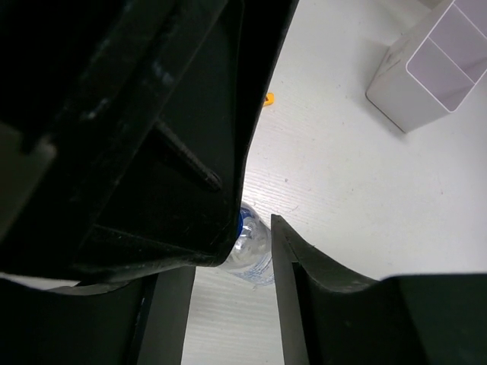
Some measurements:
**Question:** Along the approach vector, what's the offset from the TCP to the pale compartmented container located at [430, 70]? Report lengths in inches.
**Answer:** Approx. 11.7 in

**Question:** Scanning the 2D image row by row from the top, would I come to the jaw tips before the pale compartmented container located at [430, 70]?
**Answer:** No

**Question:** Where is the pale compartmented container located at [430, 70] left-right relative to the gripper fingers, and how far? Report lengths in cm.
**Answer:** Right 25.9 cm

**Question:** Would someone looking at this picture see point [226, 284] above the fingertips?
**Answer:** No

